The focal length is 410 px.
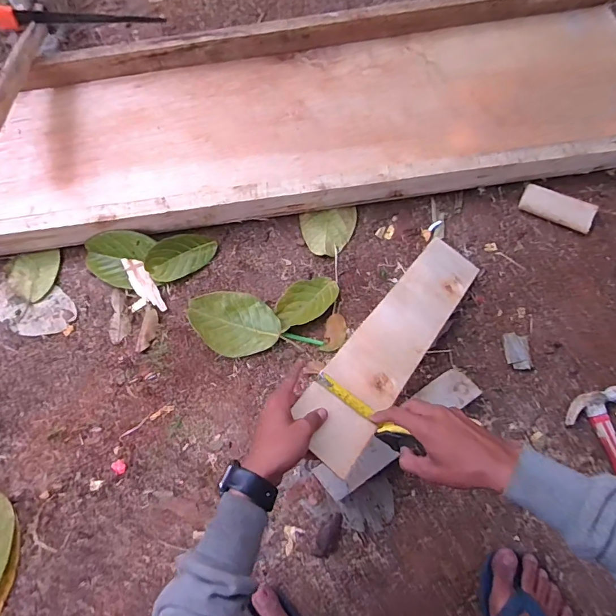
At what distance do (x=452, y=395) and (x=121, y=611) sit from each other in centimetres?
57.8

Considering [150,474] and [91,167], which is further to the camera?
[91,167]

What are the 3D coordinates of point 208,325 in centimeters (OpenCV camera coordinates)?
(-18.2, 3.2, 75.4)

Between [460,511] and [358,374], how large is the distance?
0.894ft

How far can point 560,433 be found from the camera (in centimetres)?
65.5

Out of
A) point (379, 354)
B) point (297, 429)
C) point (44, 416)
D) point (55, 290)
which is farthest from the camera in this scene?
point (55, 290)

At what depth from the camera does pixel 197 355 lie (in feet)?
2.451

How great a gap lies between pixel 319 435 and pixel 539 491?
9.41 inches

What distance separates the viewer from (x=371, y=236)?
82.0 centimetres

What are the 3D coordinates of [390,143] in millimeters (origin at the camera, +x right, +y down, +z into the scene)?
(179, -359, 896)

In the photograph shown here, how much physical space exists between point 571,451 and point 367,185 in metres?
0.564

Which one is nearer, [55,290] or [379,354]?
[379,354]

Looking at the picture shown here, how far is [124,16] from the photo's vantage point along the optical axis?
42.46 inches

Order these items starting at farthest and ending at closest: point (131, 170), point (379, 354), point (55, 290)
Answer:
point (131, 170) > point (55, 290) > point (379, 354)

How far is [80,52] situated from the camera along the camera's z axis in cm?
98.2

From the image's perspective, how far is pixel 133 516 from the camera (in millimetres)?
647

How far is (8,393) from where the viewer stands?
728mm

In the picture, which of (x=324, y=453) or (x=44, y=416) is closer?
(x=324, y=453)

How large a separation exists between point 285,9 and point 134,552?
1.282 metres

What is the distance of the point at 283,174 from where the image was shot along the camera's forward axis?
0.867m

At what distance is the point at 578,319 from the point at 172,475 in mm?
743

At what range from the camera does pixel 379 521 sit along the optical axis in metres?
0.626

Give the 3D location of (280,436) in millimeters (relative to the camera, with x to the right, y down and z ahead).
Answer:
(-31, 142, 455)
